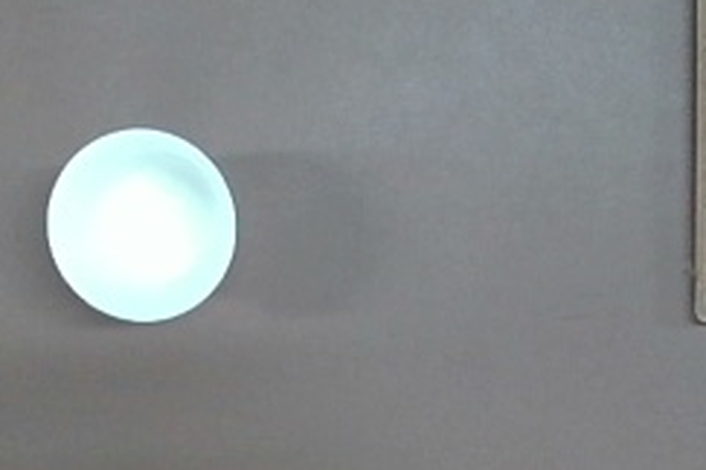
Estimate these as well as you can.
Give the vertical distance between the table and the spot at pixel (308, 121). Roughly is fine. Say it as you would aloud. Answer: zero centimetres
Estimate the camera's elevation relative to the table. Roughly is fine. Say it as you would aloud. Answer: fifty-three centimetres
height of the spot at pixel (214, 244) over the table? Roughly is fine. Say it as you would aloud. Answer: five centimetres
